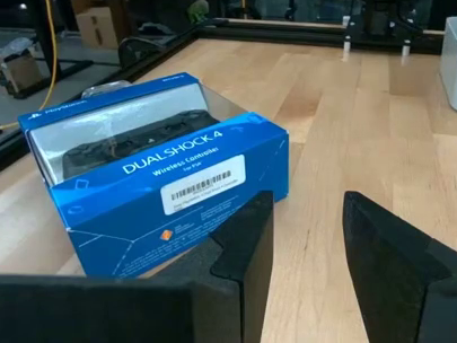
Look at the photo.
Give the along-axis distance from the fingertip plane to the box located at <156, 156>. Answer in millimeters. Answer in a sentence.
The along-axis distance from the fingertips to the box located at <156, 156> works out to 152 mm.

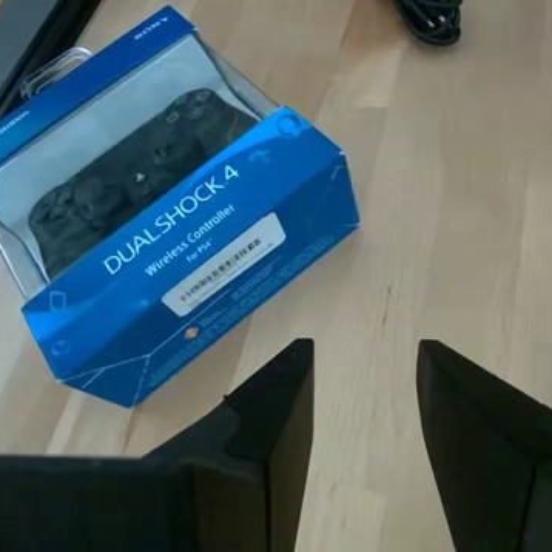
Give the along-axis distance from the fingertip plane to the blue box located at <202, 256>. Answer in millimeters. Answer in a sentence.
The along-axis distance from the fingertips to the blue box located at <202, 256> works out to 127 mm.

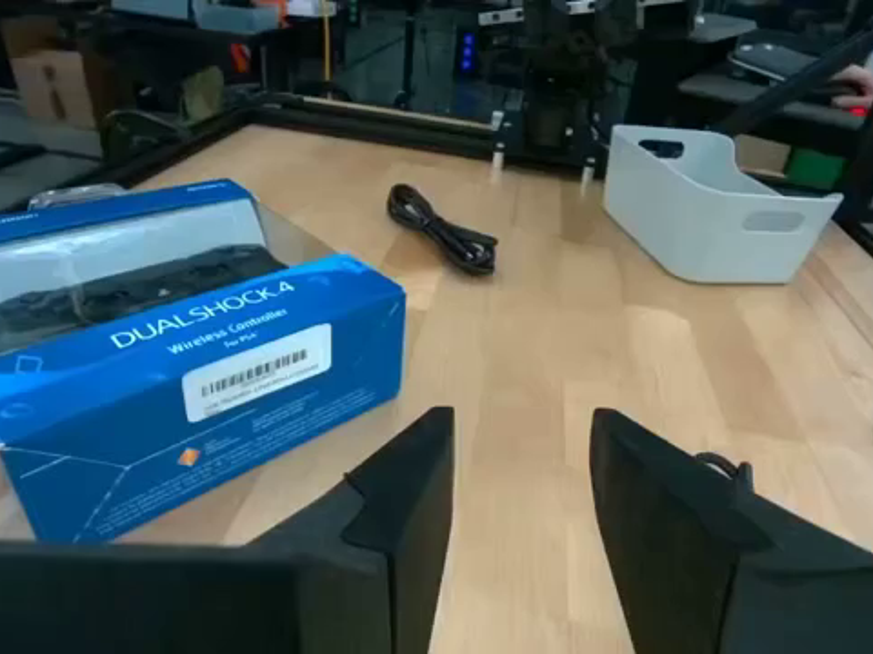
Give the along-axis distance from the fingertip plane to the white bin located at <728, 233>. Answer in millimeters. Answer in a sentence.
The along-axis distance from the fingertips to the white bin located at <728, 233> works out to 370 mm.

